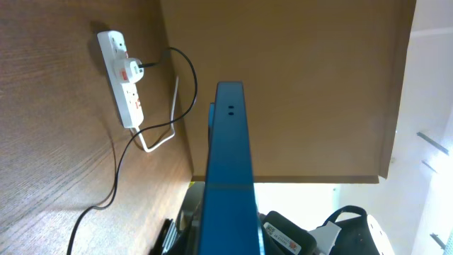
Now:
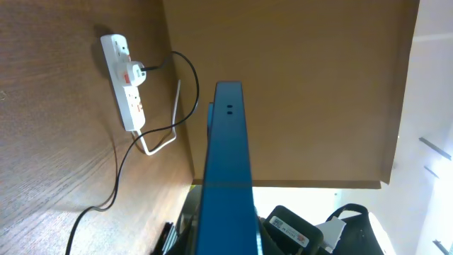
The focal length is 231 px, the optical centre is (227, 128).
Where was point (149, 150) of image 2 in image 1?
[148, 147]
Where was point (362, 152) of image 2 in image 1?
[360, 147]
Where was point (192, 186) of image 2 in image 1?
[191, 183]
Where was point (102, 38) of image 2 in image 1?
[99, 35]
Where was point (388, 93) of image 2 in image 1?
[386, 88]
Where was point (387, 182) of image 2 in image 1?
[385, 176]
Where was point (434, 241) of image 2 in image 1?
[431, 235]
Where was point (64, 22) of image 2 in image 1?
[60, 18]
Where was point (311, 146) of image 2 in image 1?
[309, 142]
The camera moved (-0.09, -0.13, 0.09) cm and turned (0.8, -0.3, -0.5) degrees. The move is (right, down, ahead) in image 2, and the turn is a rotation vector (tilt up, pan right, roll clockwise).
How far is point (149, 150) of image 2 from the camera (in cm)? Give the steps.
Same point in image 1: (148, 147)
Lens distortion: small
Without the rotation = (148, 147) rotated by (-0.8, 0.3, 0.5) degrees = (149, 150)
Parallax in x = 149 - 149 = 0 px, too small to triangulate
Depth by eye ≈ 63.3 cm
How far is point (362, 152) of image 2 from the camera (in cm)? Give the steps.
Same point in image 1: (360, 147)
Lens distortion: small
Without the rotation = (360, 147) rotated by (-0.8, 0.3, 0.5) degrees = (362, 151)
Parallax in y = 151 - 152 = -1 px, too small to triangulate
Depth by eye ≈ 88.0 cm
